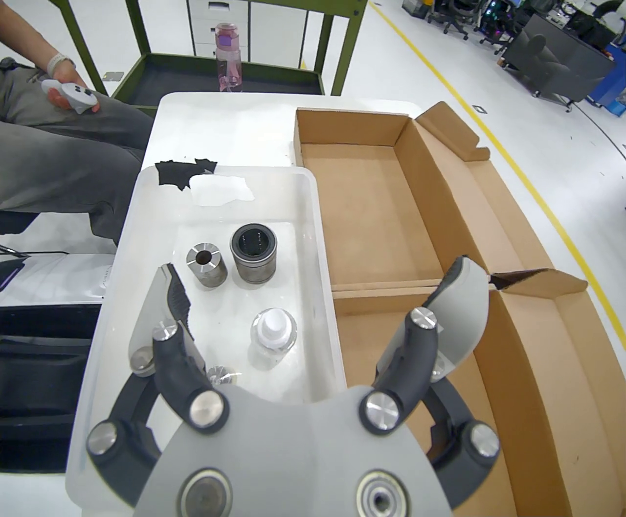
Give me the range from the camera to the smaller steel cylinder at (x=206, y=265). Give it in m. Its depth is about 0.26 m.
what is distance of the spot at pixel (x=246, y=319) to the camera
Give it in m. I'd estimate 0.29 m.
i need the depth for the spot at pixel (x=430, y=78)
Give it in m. I'd estimate 2.09 m.
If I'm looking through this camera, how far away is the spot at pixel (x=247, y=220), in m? Approximately 0.35 m.
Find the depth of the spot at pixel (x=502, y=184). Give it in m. The spot at pixel (x=502, y=184) sits about 0.49 m away.
